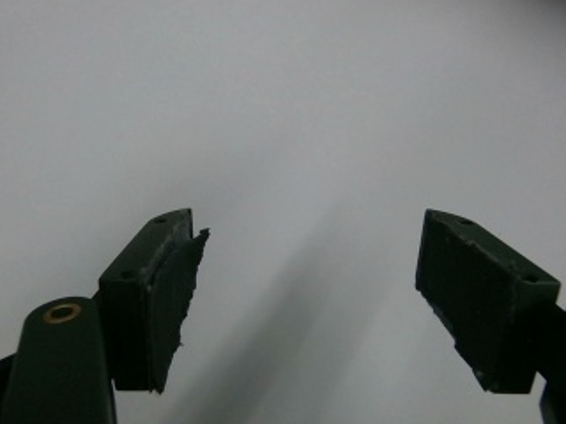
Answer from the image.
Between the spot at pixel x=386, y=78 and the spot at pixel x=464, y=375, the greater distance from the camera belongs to the spot at pixel x=386, y=78.
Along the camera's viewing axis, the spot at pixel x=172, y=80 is 21.3 centimetres out.
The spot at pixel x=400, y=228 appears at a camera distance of 18.6 centimetres.
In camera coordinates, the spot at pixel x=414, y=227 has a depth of 18.8 centimetres.
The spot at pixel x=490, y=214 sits 19.8 centimetres from the camera.
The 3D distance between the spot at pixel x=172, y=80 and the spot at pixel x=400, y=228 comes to 14.7 centimetres.
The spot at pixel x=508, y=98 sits 24.7 centimetres from the camera.
